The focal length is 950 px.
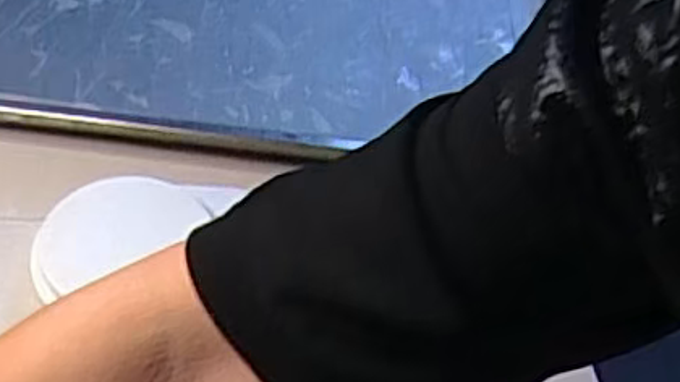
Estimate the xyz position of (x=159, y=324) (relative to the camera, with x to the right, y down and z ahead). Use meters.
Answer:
(-0.059, 0.044, 0.308)

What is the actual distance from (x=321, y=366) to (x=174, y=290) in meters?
0.058

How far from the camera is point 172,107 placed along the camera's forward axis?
0.806m

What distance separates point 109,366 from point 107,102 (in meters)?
0.517

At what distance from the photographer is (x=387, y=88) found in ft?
2.792

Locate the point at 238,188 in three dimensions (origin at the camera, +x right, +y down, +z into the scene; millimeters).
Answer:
(-78, -2, 720)

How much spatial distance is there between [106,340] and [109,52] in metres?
0.570

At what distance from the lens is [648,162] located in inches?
9.97

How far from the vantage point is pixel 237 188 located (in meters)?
0.715

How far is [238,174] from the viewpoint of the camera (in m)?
0.749

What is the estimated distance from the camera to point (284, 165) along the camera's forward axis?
29.36 inches

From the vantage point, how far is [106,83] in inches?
31.86

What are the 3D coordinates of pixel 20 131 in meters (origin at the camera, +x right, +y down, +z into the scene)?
(-0.264, -0.048, 0.755)

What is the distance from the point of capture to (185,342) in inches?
12.09

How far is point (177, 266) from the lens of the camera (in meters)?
0.321

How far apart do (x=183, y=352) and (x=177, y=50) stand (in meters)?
0.589

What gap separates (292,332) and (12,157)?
51.9 centimetres
